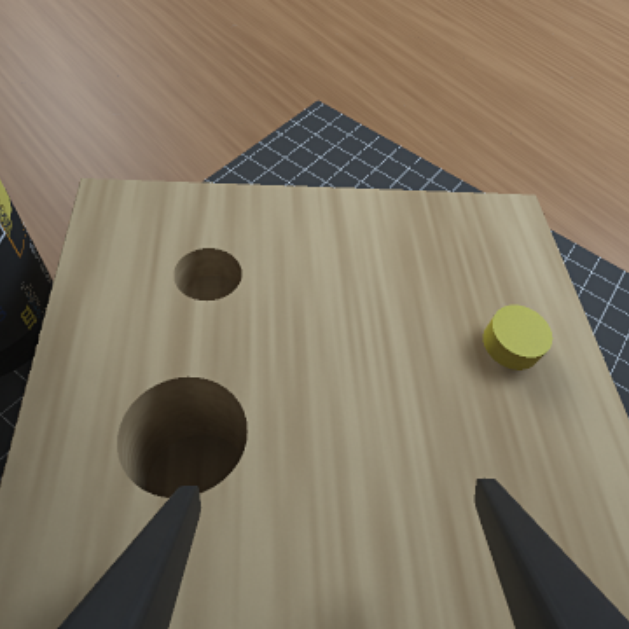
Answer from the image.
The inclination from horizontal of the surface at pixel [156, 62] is 0 deg.
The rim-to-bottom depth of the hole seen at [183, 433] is 5cm.
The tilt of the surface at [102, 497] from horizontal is 0 deg.
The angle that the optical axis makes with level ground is 56 deg.
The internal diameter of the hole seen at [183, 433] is 4cm.
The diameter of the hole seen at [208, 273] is 2cm.
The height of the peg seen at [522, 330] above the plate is 1cm.
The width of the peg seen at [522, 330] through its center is 2cm.
